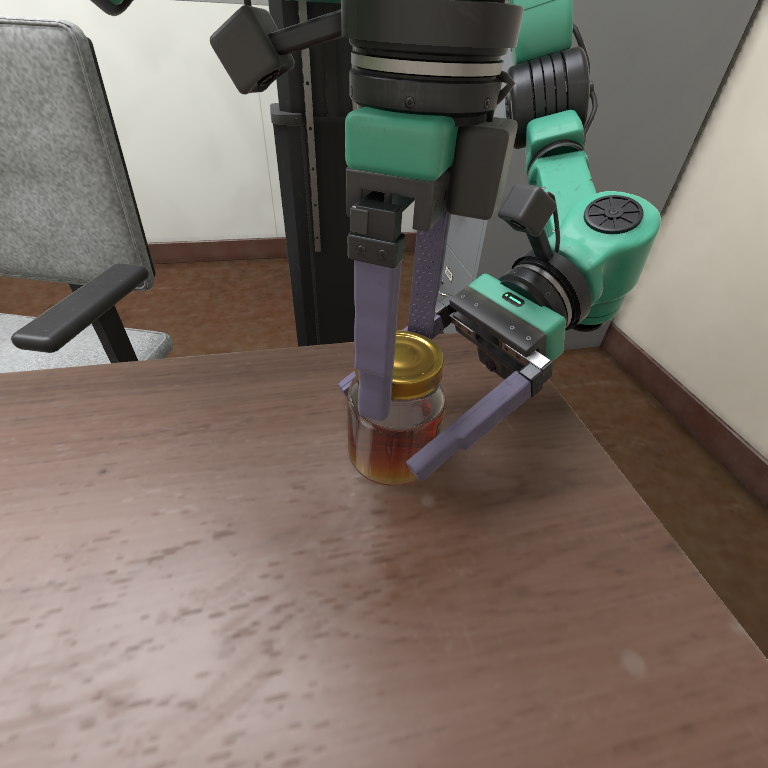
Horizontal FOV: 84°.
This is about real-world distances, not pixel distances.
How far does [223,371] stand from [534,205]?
30.6 cm

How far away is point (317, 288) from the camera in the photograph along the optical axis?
873 millimetres

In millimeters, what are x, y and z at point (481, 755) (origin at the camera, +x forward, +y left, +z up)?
(201, -47, -177)

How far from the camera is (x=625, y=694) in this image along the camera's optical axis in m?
0.222

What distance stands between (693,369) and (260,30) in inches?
62.94

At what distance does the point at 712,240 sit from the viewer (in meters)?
1.263

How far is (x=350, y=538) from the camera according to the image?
28.2 centimetres

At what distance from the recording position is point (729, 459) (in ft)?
4.170

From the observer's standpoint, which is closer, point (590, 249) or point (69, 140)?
point (590, 249)

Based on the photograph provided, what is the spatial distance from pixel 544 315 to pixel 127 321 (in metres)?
1.894

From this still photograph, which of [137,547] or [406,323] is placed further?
[406,323]

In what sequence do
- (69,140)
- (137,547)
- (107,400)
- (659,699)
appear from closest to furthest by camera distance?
(659,699), (137,547), (107,400), (69,140)

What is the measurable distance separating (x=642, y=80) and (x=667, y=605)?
4.544 feet

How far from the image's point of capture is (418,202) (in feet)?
0.560

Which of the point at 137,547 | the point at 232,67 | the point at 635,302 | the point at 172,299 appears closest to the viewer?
the point at 232,67

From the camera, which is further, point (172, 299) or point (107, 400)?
point (172, 299)

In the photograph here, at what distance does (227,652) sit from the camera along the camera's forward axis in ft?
0.752

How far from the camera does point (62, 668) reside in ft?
0.724

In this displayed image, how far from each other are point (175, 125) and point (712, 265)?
2.109 metres

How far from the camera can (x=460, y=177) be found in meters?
0.182

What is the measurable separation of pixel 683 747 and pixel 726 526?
1227 mm

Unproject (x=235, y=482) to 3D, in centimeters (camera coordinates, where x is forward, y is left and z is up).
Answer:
(31.2, 11.0, -7.3)

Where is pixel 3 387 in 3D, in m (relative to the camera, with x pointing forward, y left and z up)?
(0.379, 0.343, -0.003)
